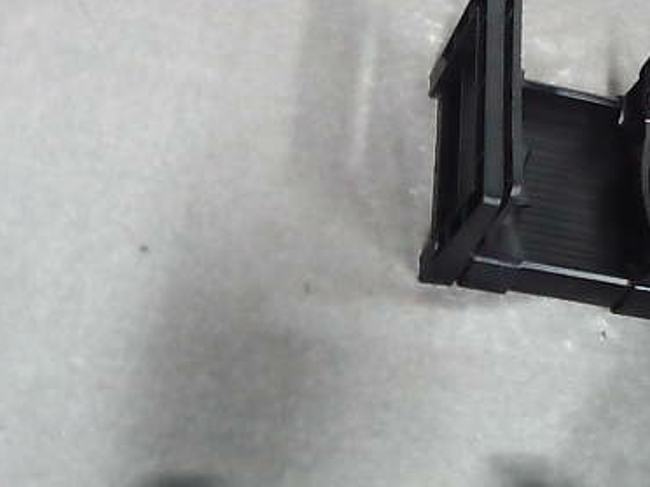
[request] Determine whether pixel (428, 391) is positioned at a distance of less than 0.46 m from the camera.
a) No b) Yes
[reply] b
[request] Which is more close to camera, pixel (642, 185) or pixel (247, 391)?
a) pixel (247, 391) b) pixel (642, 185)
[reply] a
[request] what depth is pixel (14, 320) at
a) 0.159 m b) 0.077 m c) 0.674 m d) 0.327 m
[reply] d
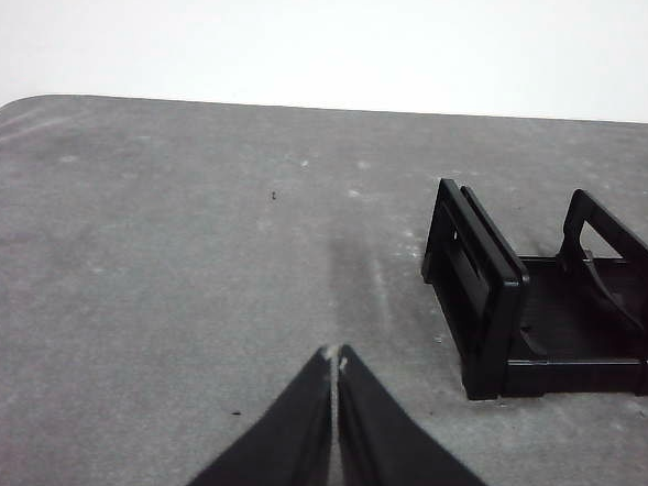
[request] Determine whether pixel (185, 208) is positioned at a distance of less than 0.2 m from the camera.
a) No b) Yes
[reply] a
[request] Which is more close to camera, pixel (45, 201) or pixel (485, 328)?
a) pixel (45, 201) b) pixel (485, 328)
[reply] b
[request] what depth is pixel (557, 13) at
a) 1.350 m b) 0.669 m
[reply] b
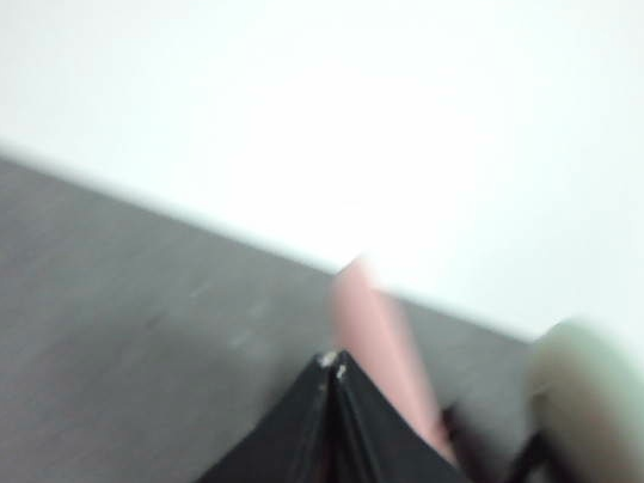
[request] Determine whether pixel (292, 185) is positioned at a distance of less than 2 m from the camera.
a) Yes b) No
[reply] a
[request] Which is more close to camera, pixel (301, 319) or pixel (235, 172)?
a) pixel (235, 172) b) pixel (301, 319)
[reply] b
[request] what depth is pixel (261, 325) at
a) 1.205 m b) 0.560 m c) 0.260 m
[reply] b
